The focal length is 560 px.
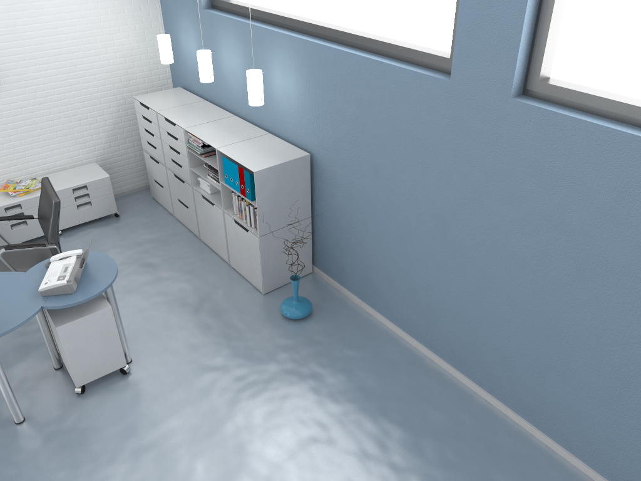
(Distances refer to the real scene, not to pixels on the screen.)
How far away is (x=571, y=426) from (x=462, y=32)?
2315 millimetres

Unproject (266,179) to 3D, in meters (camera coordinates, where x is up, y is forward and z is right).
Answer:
(0.46, 4.21, -0.41)

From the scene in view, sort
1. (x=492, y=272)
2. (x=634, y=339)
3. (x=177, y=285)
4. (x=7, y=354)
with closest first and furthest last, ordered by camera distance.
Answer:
1. (x=634, y=339)
2. (x=492, y=272)
3. (x=7, y=354)
4. (x=177, y=285)

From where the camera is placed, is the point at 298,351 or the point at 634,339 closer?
the point at 634,339

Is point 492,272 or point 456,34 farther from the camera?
point 492,272

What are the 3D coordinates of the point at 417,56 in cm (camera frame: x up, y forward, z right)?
(111, 333, 58)

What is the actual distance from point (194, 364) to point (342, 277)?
4.60ft

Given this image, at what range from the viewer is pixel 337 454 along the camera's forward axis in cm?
338

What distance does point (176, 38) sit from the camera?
566 centimetres

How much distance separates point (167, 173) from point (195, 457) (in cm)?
309

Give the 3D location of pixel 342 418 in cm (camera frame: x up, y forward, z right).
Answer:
(-115, 361, 14)

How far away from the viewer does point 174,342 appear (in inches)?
166

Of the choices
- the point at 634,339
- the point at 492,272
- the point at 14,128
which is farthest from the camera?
the point at 14,128

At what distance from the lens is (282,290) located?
4.77 metres

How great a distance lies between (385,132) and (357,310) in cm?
156

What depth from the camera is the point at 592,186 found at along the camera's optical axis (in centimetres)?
264

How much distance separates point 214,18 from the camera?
4.92 m

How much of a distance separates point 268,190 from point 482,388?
2101 millimetres

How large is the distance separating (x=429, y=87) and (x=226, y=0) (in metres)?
2.53

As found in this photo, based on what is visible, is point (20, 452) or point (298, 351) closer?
point (20, 452)

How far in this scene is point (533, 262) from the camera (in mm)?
3062

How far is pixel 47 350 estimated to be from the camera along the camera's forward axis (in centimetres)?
391

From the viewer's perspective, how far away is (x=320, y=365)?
13.2 feet
